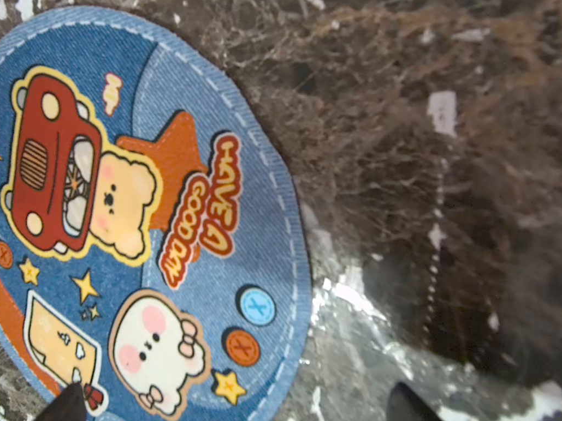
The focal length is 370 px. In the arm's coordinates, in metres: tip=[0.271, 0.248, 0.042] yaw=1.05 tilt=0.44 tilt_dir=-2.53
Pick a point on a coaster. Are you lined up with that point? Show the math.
Coaster: pixel (122, 194)
Spot straight below the gripper: (286, 290)
Offset right in the picture ≈ -0.068 m
Offset up in the picture ≈ 0.021 m
Picture right, in the arm's axes = (cos(yaw), sin(yaw)) = (cos(1.05), sin(1.05)) = (0.498, 0.867)
Picture up, in the arm's axes = (-sin(yaw), cos(yaw)) = (-0.867, 0.498)
Move = offset right × picture right + offset up × picture up = -0.068 × (0.498, 0.867) + 0.021 × (-0.867, 0.498) = (-0.052, -0.048) m
Target = tip + move = (0.271, 0.248) + (-0.052, -0.048) = (0.219, 0.200) m
Length of the move = √((-0.052)² + (-0.048)²) = 0.071 m
Lined up (within 0.02 m)? 0.071 ≥ 0.02, so no
